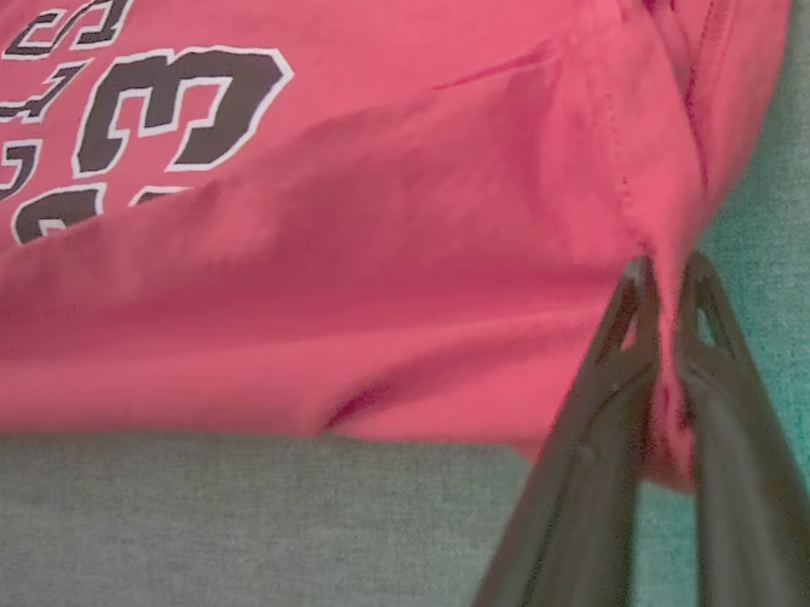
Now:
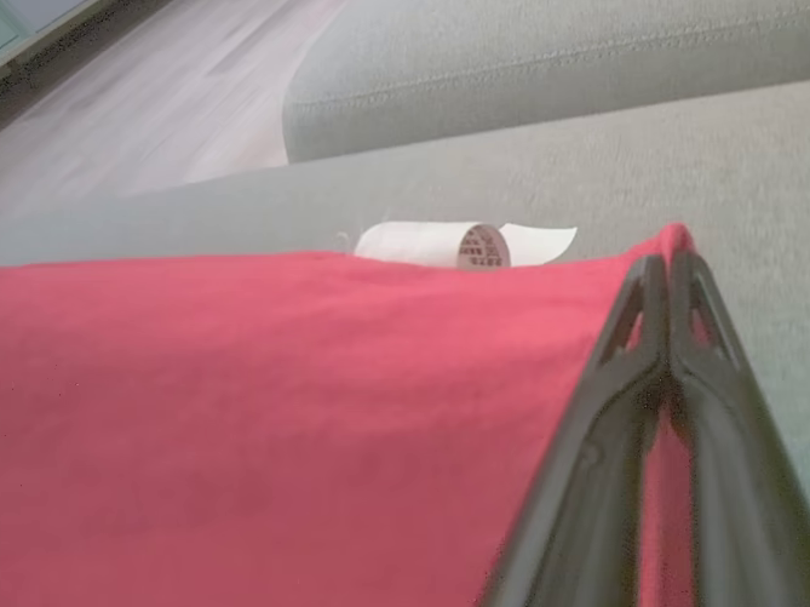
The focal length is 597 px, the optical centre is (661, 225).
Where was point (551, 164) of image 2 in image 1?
out of view
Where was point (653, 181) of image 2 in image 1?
out of view
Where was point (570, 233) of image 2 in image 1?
out of view
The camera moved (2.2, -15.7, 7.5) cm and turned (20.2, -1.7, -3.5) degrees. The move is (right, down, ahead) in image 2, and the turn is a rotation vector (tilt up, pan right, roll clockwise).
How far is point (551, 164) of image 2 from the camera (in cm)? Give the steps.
In image 1: out of view, so can't triangulate
Depth: about 28.9 cm
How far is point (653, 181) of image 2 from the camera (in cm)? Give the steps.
In image 1: out of view, so can't triangulate
Depth: about 25.8 cm
